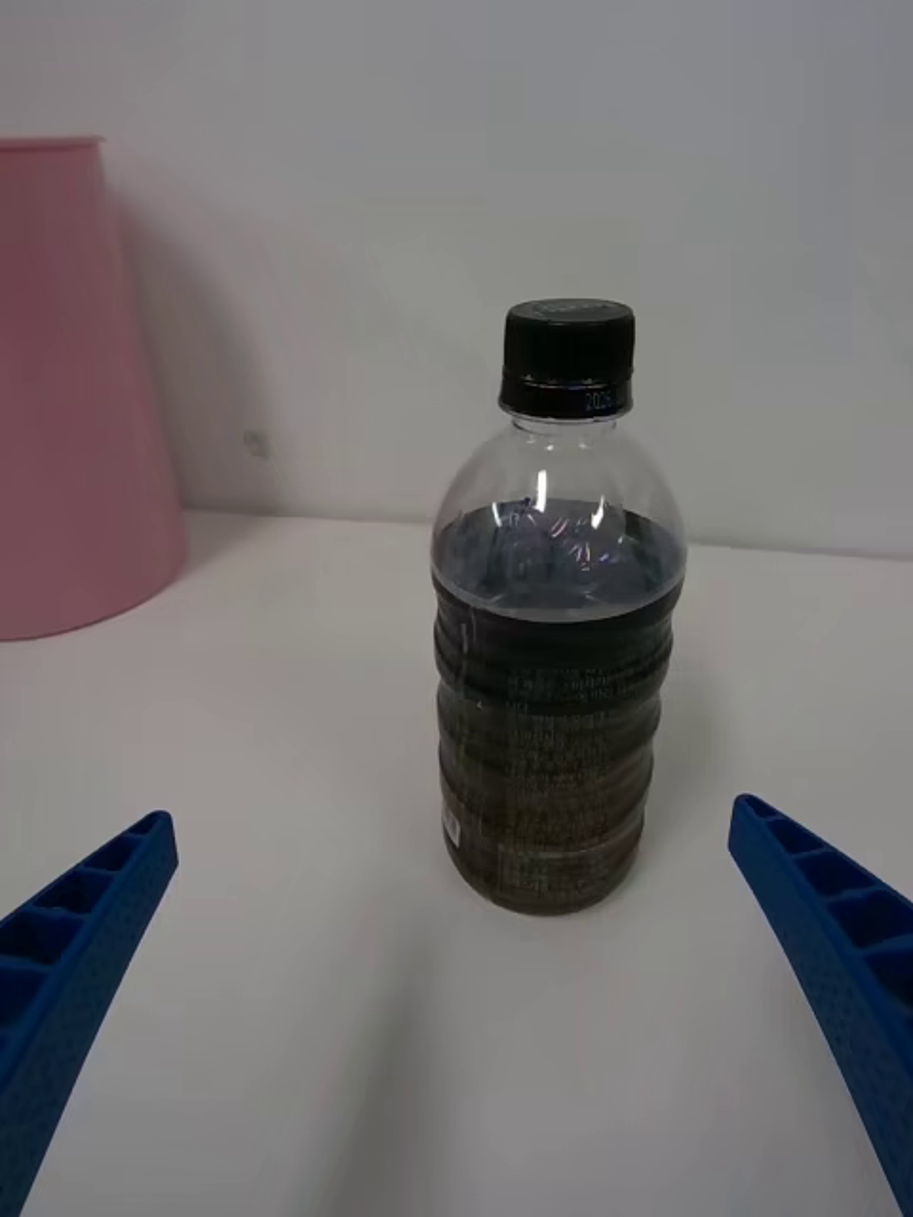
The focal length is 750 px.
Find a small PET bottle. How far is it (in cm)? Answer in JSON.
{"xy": [554, 628], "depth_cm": 18.3}
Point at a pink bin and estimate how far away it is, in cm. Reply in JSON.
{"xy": [69, 381], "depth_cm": 35.2}
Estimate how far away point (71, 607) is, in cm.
39.4
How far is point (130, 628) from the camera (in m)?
0.399
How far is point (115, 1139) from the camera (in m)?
0.194
